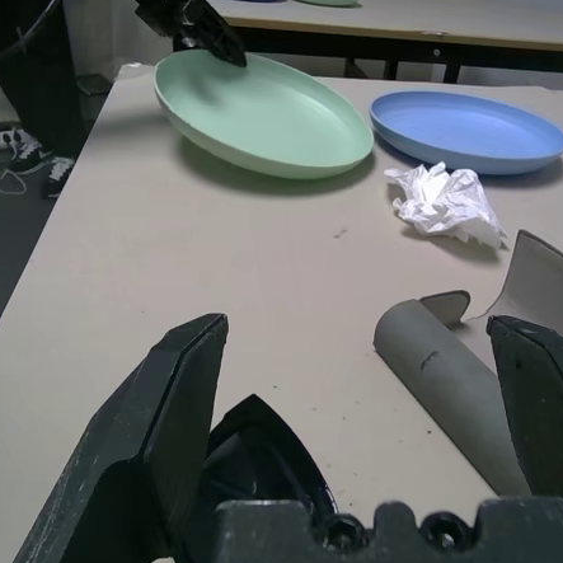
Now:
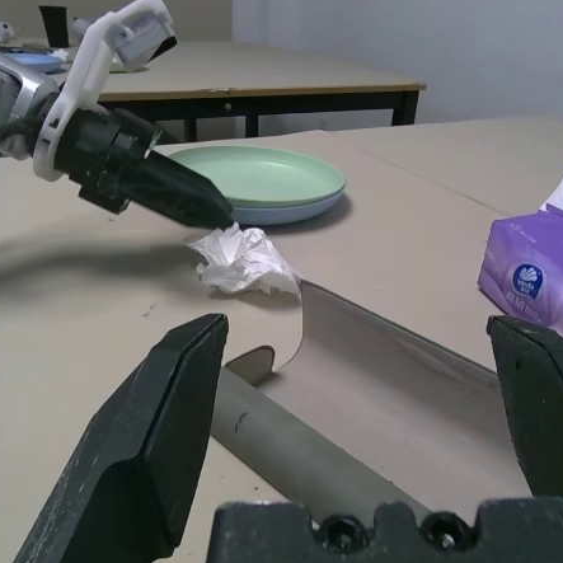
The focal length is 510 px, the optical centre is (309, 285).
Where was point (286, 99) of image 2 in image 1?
[501, 52]
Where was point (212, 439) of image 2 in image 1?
[390, 373]
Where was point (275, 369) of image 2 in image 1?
[464, 319]
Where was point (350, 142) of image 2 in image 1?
out of view
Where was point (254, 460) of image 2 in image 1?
[434, 403]
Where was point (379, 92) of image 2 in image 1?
out of view
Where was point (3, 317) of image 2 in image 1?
[209, 210]
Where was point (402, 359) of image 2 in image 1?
out of view
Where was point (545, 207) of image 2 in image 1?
out of view
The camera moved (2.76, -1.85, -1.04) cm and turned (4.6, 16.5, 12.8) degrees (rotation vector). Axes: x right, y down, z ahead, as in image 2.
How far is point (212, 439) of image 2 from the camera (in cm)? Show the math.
Same point in image 1: (390, 373)
Lens distortion: small
Without the rotation = (390, 373) rotated by (-4.6, -16.5, -12.8) degrees = (266, 411)
Disparity in x = 266 - 212 = 54 px
Pixels from centre = 266 - 309 = -43 px
Depth = (focal length * move right - pixels from centre * move ahead) / disparity = (510 * 2.76 - (-43) * (-1.04)) / 54 = (1407.6 - 44.72) / 54 = 1362.88 / 54 = 25.2 cm
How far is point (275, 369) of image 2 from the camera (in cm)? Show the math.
Same point in image 1: (464, 319)
Lens distortion: small
Without the rotation = (464, 319) rotated by (-4.6, -16.5, -12.8) degrees = (322, 340)
Disparity in x = 322 - 275 = 47 px
Pixels from centre = 322 - 309 = 13 px
Depth = (focal length * move right - pixels from centre * move ahead) / disparity = (510 * 2.76 - 13 * (-1.04)) / 47 = (1407.6 - (-13.52)) / 47 = 1421.12 / 47 = 30.2 cm
